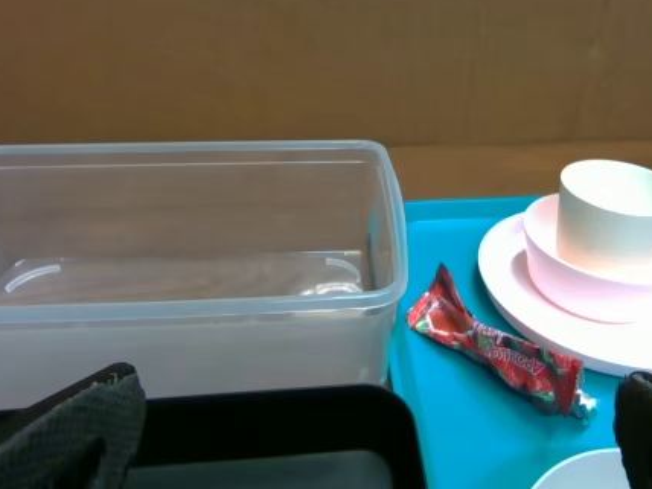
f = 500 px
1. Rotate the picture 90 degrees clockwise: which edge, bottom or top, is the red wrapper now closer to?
bottom
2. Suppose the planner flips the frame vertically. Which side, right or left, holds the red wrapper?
right
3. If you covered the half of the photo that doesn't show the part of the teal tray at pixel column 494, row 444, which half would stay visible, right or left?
right
